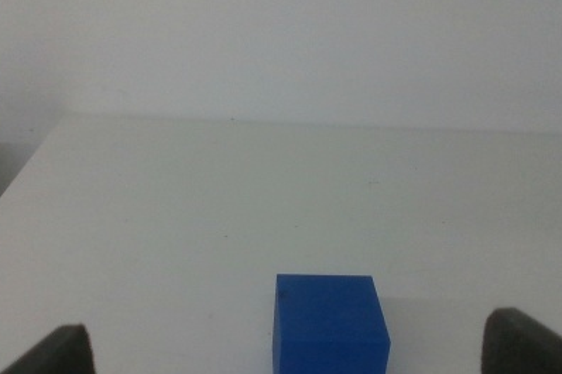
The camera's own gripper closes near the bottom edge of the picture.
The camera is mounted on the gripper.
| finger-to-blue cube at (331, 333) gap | 0.175 m |
